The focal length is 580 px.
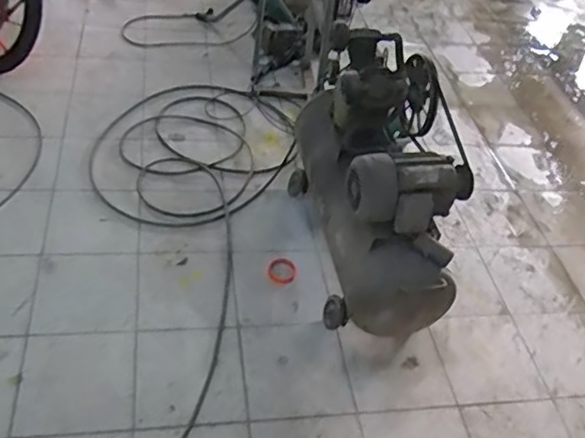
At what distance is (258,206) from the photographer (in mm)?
2034

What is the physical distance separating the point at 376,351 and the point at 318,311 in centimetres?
21.0

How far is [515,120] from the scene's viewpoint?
2.691m

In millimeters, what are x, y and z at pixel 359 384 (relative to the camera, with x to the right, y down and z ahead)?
(189, 468, 1635)

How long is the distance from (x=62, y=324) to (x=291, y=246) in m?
0.751

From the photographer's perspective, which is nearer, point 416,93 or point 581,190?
point 416,93

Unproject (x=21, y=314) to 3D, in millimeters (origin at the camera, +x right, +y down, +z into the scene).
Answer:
(-756, 266, 1582)

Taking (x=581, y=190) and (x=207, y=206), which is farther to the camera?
(x=581, y=190)

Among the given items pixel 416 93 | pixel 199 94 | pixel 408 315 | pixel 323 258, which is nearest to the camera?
pixel 408 315

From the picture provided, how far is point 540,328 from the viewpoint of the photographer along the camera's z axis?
1.873m

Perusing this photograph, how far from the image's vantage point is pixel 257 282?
182.0 centimetres

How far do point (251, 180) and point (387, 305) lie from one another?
0.819m

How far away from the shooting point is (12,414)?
4.600 ft

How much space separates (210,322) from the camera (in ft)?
5.525

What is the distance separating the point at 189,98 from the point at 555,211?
1.527 metres

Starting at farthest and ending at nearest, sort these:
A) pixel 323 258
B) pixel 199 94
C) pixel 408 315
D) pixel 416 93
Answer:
pixel 199 94
pixel 323 258
pixel 416 93
pixel 408 315

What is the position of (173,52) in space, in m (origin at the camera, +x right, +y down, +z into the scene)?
(-0.544, -0.762, 2.638)

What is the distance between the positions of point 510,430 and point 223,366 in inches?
32.46

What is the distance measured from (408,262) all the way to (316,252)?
18.06 inches

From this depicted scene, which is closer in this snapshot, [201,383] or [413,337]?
[201,383]

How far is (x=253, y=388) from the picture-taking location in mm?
1556

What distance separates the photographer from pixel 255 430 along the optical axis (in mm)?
1480

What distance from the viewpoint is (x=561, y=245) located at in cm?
217.6
